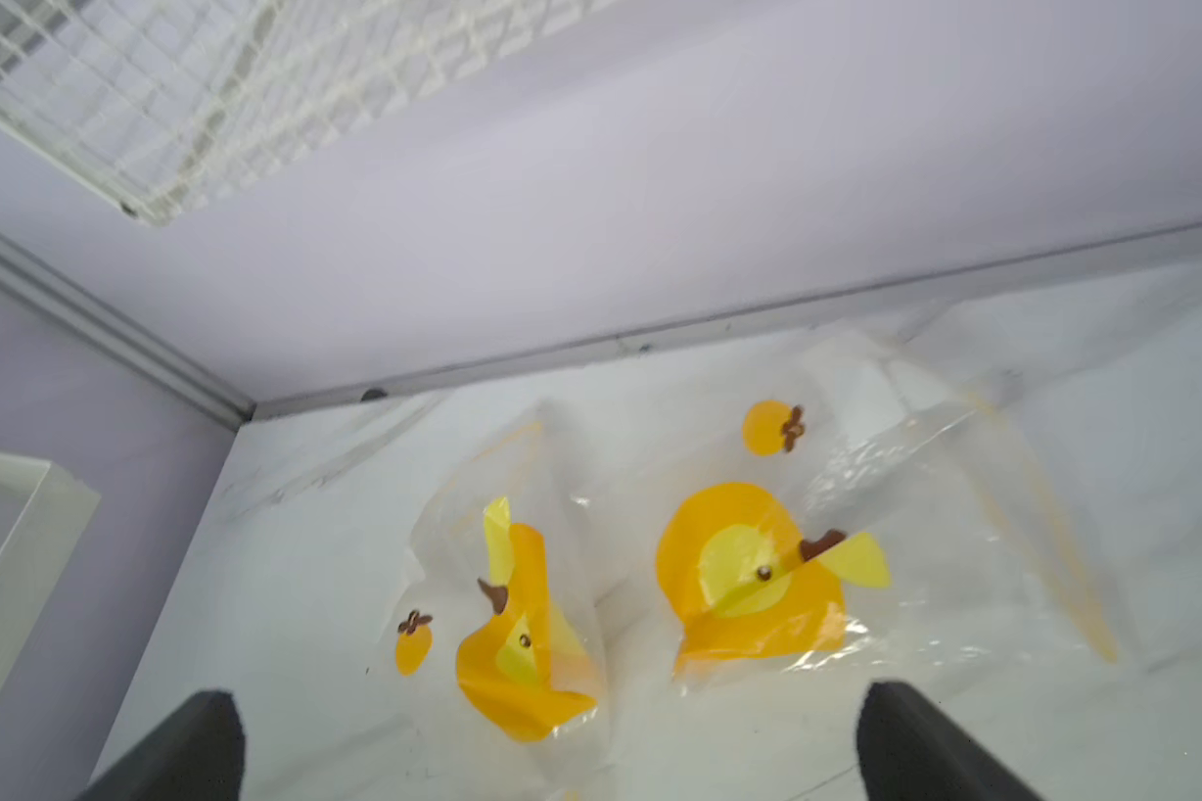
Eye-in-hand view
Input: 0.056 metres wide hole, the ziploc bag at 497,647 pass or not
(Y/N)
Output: N
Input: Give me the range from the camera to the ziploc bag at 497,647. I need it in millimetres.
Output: The ziploc bag at 497,647 lies at roughly 378 millimetres from the camera.
